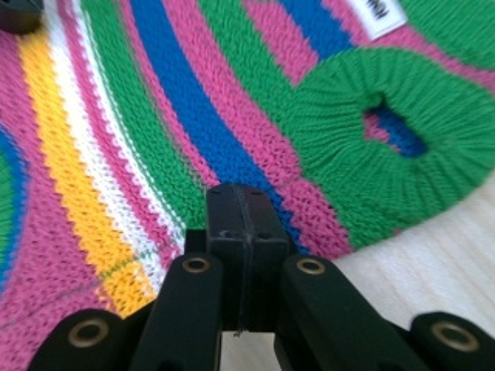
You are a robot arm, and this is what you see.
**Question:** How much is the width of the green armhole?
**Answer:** 64 millimeters

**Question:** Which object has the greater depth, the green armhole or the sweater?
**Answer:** the sweater

